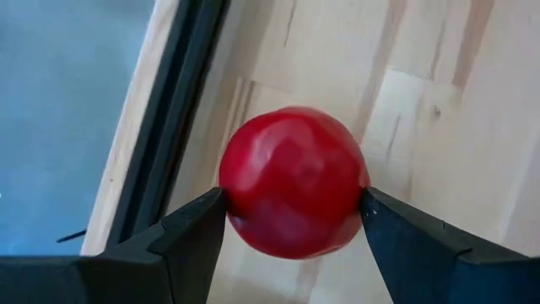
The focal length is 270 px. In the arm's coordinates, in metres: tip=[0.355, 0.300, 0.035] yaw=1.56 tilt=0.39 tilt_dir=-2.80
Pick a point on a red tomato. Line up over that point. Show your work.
Red tomato: pixel (293, 173)
Going straight down, the gripper lands at: (297, 201)
Offset right in the image: about 0.000 m
Offset up in the image: about 0.012 m
Image right, in the arm's axes = (cos(yaw), sin(yaw)) = (cos(1.56), sin(1.56)) = (0.011, 1.000)
Image up, in the arm's axes = (-sin(yaw), cos(yaw)) = (-1.000, 0.011)
Move = offset right * image right + offset up * image up = 0.000 * (0.011, 1.000) + 0.012 * (-1.000, 0.011) = (-0.012, 0.000) m
Target = tip + move = (0.355, 0.300) + (-0.012, 0.000) = (0.343, 0.300) m
Distance to move = sqrt((-0.012)^2 + 0.000^2) = 0.012 m
Lined up already (within 0.02 m)? 0.012 < 0.02, so yes
